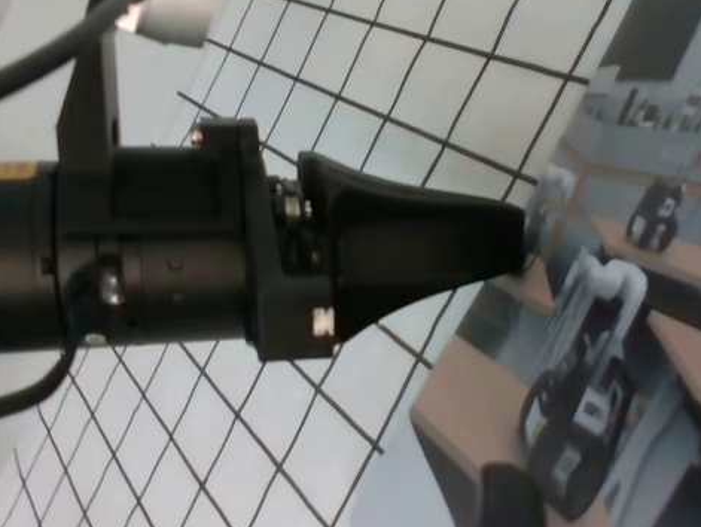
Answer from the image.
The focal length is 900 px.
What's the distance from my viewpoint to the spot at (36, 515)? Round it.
57 cm

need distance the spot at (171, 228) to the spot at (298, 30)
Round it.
30 cm

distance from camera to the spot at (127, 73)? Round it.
68 cm

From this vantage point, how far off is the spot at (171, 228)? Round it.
22 cm

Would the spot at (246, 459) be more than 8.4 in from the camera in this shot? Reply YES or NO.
YES

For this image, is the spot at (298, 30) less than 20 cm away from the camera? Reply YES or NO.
NO

